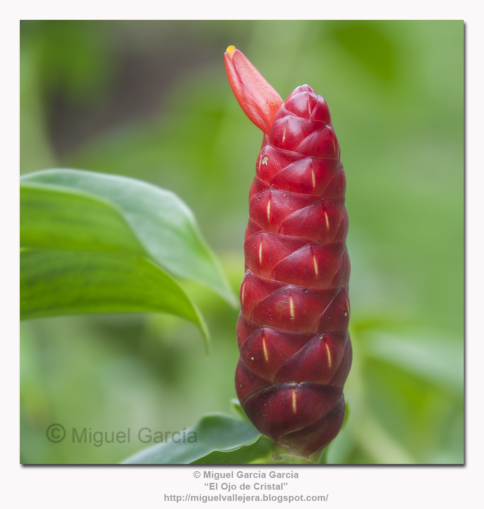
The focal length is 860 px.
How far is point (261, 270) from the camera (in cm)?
22.8
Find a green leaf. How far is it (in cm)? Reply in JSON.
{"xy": [147, 221], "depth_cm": 27.4}
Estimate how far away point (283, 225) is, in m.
0.22
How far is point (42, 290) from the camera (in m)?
0.27
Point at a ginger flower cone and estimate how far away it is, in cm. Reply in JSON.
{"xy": [291, 268], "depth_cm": 22.4}
